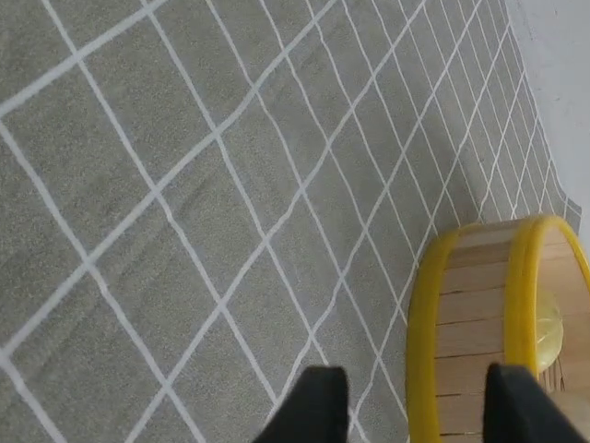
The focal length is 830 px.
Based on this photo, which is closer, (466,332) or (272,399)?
(272,399)

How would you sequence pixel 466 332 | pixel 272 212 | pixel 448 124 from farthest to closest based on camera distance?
pixel 448 124 > pixel 466 332 > pixel 272 212

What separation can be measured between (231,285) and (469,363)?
0.554ft

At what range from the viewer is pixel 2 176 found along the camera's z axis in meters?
0.20

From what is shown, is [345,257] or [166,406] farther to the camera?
[345,257]

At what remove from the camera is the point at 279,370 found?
11.27 inches

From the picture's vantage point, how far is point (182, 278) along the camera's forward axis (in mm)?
247

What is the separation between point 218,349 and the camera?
0.844 ft

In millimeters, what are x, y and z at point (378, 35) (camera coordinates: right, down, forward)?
(43, -95, 423)

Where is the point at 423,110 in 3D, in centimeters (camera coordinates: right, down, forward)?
(7.3, -6.3, 46.8)

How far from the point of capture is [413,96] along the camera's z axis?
1.495ft

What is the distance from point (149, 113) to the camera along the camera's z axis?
0.811 feet

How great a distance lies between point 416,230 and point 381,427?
0.378 ft

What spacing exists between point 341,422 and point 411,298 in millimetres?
311

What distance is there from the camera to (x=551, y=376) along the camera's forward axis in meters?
0.55

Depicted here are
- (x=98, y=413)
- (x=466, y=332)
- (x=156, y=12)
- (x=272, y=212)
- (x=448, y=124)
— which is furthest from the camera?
(x=448, y=124)

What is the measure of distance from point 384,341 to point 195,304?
0.14 metres

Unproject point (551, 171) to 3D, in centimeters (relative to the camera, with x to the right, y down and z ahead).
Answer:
(25.6, -5.0, 81.1)

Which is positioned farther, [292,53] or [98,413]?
[292,53]

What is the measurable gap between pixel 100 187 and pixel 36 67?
0.110 ft

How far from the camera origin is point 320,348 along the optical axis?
31.4cm

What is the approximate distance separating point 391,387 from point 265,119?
13.7 centimetres

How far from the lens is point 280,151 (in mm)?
313
